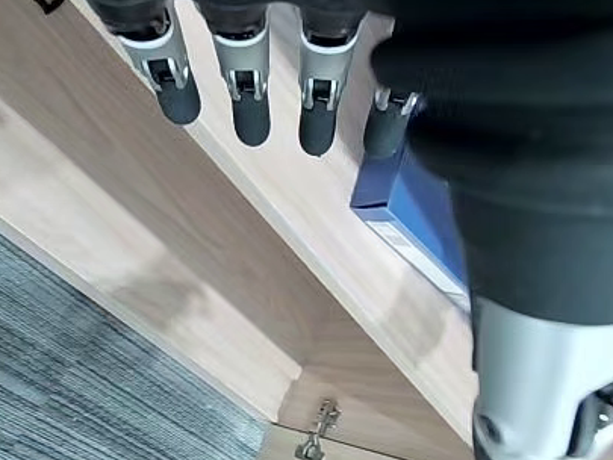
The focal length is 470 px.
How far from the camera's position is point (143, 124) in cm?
63.4

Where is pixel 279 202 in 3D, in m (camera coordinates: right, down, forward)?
(-0.017, -0.017, 0.302)

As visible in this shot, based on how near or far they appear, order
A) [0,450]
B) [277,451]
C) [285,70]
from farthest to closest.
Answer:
[277,451] → [0,450] → [285,70]

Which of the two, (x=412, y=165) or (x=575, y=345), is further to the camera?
(x=412, y=165)

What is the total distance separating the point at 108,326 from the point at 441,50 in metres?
0.665

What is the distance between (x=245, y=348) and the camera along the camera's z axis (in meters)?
0.727

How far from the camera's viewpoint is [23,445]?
545mm

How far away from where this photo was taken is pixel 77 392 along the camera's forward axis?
1.961ft

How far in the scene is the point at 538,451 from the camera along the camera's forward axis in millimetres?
77

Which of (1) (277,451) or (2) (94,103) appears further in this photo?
(1) (277,451)

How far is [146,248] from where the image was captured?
2.030 ft

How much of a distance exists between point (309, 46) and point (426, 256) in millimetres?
277

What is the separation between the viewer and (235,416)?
2.552 ft

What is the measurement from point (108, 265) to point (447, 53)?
0.589 m

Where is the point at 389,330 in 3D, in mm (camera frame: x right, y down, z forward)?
(67, 81, 378)

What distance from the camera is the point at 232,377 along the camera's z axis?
2.306ft

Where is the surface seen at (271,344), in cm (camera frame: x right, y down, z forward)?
(-5.7, 19.0, 76.5)

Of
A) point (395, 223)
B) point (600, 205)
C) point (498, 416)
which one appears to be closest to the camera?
point (600, 205)

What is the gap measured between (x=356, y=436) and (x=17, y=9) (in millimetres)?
691

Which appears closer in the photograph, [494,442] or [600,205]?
[600,205]

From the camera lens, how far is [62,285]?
0.599 m

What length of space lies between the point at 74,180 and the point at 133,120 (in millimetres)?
118
